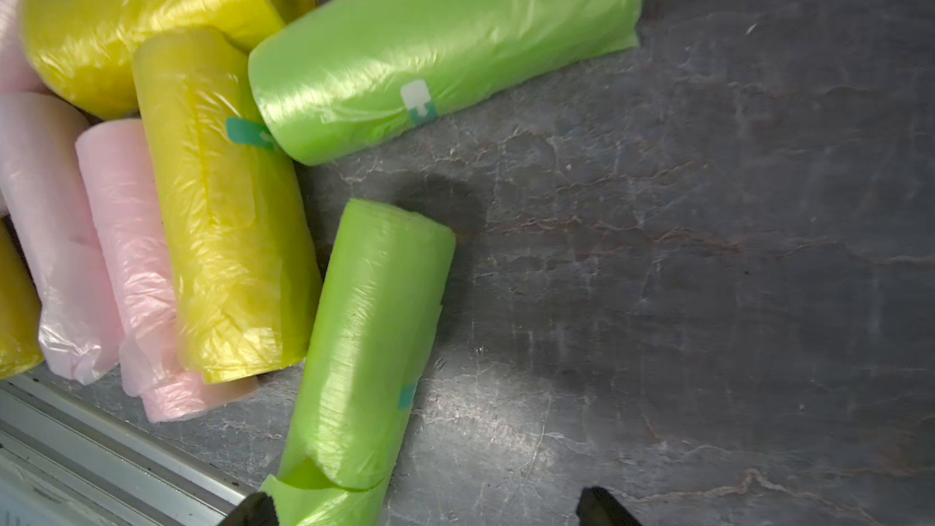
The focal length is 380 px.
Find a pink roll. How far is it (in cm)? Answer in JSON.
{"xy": [35, 127], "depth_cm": 19.0}
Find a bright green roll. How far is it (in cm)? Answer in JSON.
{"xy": [403, 52], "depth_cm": 13.8}
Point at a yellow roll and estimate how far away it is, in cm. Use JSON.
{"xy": [239, 241], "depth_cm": 15.3}
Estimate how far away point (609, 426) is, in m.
0.17
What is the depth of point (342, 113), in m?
0.15
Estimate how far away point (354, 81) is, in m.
0.14
